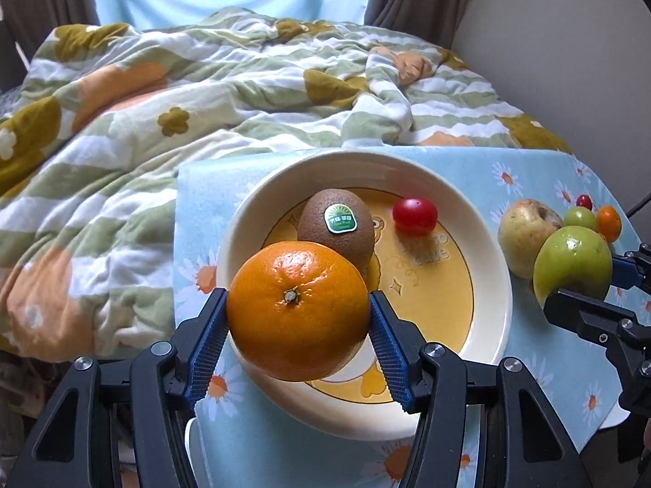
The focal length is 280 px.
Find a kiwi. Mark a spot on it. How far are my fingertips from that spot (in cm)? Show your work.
Where the fingertips would meet: at (298, 296), depth ≈ 13.1 cm
Kiwi: at (338, 229), depth ≈ 16.3 cm
Forward = object depth - fingertip depth = 16.3 - 13.1 = 3.2 cm
Right of the fingertips ≈ 2.3 cm
Down from the fingertips ≈ -3.1 cm
Distance = √(forward² + right² + down²) = √(3.2² + 2.3² + (-3.1)²) = 5.0 cm
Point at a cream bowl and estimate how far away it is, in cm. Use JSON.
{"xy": [491, 263], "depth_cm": 17.4}
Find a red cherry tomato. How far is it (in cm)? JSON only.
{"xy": [415, 216], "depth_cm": 19.3}
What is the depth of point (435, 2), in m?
0.956
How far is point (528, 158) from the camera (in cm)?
30.9
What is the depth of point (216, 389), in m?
0.144
